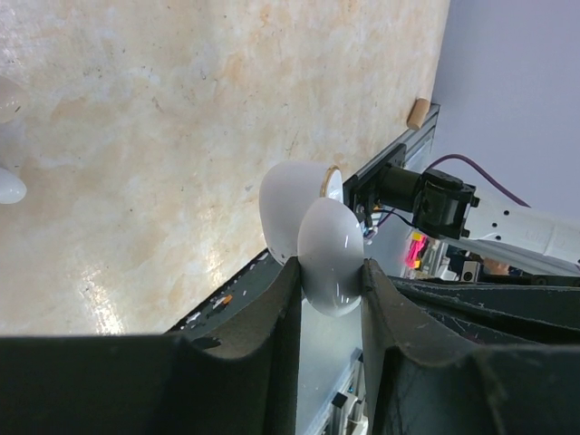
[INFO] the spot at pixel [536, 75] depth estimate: 658 mm
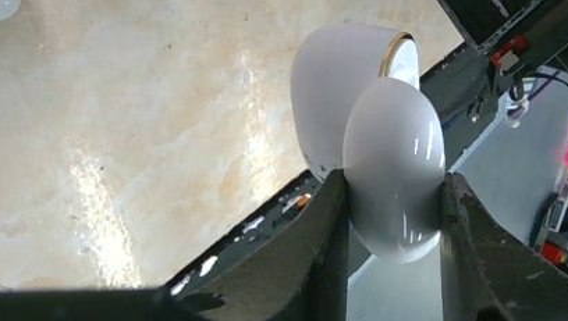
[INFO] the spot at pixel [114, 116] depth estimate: 231 mm
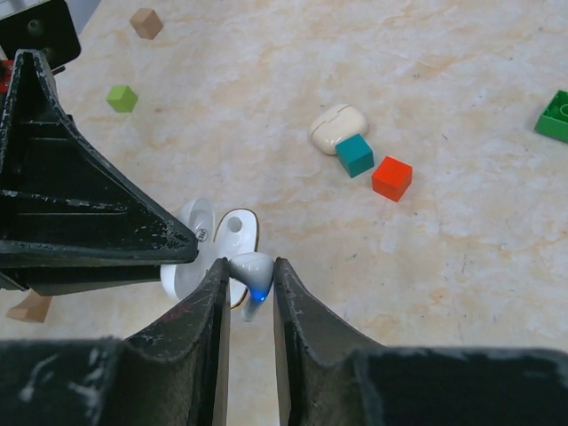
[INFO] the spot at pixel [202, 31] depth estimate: 546 mm
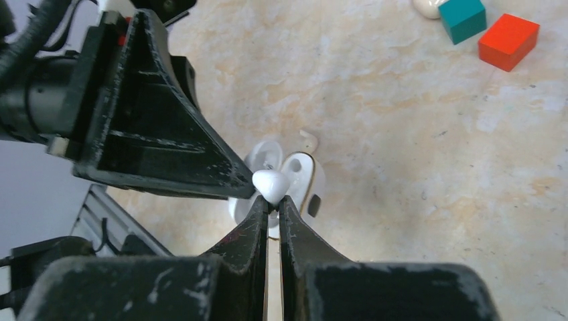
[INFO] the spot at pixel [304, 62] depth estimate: 337 mm
